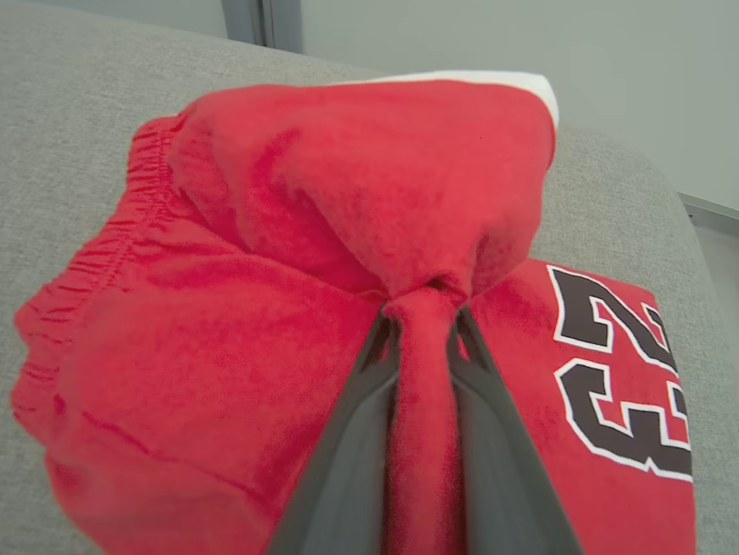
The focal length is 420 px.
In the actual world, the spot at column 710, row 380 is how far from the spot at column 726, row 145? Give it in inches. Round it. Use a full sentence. In the real scene, the spot at column 710, row 380 and the spot at column 726, row 145 are separated by 25 inches, point to point.
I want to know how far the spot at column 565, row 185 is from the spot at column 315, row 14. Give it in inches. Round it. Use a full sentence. The distance separating the spot at column 565, row 185 and the spot at column 315, row 14 is roughly 19 inches.
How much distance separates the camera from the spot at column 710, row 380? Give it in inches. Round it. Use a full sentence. The spot at column 710, row 380 lies at roughly 8 inches from the camera.
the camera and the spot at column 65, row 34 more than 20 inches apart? No.
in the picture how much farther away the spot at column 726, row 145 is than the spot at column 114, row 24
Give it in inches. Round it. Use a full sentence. Relative to the camera, the spot at column 726, row 145 is deeper than the spot at column 114, row 24 by 14 inches.
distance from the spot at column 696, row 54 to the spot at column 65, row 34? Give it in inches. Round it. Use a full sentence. The direct distance between the spot at column 696, row 54 and the spot at column 65, row 34 works out to 28 inches.
